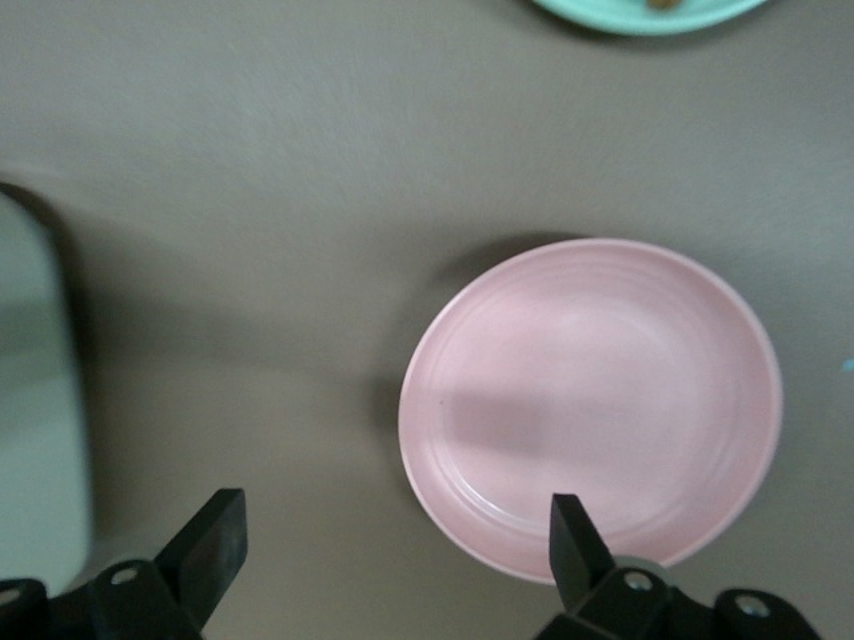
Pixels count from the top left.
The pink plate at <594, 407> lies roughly 6.5 inches from the fingertips.
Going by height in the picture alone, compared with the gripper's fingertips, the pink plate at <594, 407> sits higher.
